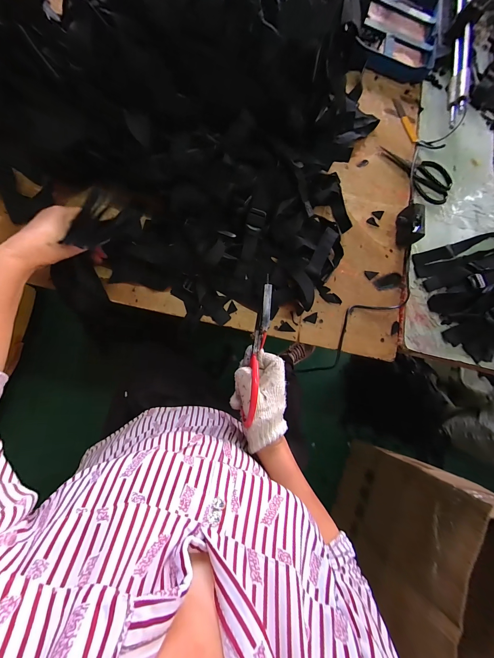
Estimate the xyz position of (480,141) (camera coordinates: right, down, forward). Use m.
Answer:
(0.538, -0.432, 0.613)

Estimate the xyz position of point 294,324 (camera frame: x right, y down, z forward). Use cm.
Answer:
(8.8, -0.8, 49.3)

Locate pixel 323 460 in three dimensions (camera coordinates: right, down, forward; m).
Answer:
(0.321, 0.551, 1.118)

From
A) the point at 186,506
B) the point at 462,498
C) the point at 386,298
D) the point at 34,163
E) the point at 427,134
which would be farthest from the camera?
the point at 462,498

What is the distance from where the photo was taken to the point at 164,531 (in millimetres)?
213

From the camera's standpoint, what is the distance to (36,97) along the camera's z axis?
1.192 feet

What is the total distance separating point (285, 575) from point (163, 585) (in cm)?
9.1

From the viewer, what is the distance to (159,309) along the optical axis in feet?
1.481

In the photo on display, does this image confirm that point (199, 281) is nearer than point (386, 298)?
Yes

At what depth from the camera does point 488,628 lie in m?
0.816

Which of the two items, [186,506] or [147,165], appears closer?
[186,506]

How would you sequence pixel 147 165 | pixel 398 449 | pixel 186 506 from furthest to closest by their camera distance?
1. pixel 398 449
2. pixel 147 165
3. pixel 186 506

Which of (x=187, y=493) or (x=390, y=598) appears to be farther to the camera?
(x=390, y=598)

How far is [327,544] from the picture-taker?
0.335 metres

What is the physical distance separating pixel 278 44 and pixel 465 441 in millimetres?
1503

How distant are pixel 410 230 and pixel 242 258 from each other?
326mm

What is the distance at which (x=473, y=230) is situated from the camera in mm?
555

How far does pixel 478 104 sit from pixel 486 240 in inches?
13.09

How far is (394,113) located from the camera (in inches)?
22.80

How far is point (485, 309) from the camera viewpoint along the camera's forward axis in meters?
0.492

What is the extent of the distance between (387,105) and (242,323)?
1.907ft

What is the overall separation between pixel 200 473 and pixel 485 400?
1215 millimetres

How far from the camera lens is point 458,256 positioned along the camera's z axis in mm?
535
